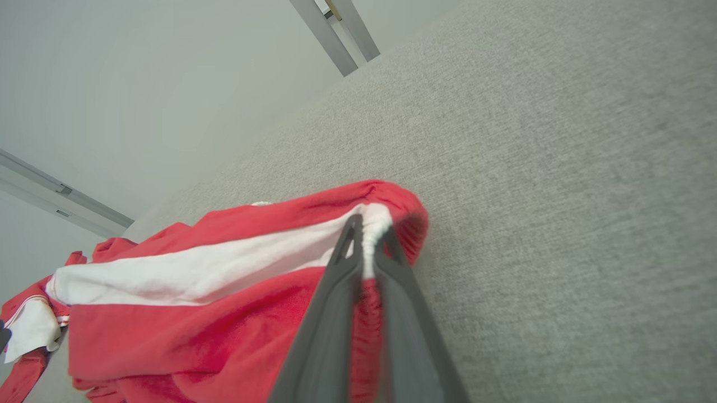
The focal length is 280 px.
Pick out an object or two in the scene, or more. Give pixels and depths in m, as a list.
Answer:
- white hem (370, 234): 0.087 m

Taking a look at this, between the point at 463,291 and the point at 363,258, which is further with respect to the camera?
the point at 463,291

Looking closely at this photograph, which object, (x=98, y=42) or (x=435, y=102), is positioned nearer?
(x=435, y=102)

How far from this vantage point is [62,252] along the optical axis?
2.600 ft

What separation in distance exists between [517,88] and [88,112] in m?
0.954

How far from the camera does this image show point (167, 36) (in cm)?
55.4

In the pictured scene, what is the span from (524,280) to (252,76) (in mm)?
672

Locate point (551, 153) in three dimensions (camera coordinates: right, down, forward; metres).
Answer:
(0.082, -0.020, 0.116)

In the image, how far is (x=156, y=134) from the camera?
0.725 meters

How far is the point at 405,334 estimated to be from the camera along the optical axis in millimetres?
60

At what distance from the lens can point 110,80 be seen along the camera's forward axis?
0.617 metres

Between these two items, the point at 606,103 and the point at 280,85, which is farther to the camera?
the point at 280,85

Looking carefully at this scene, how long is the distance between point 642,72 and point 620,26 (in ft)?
0.134

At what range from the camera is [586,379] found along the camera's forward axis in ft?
0.246

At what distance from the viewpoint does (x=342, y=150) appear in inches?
8.12

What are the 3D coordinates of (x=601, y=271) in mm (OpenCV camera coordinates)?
(77, 23, 85)

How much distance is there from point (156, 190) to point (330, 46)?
72.4cm

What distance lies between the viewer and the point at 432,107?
17.7 centimetres
